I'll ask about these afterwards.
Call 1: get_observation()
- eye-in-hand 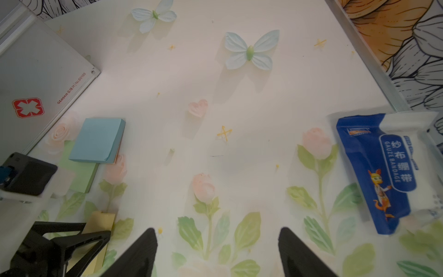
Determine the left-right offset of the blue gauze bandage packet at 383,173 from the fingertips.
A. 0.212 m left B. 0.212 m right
B
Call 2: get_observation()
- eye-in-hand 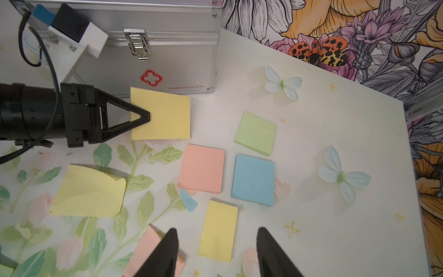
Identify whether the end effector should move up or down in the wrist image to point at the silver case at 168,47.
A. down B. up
B
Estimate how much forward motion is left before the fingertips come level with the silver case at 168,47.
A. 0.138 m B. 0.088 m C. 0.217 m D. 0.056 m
C
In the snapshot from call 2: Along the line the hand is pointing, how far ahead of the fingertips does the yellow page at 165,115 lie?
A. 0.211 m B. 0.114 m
A
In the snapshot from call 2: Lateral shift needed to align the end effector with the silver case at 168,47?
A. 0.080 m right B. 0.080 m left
B
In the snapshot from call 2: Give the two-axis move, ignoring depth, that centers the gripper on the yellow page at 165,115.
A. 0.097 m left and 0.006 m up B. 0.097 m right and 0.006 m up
A
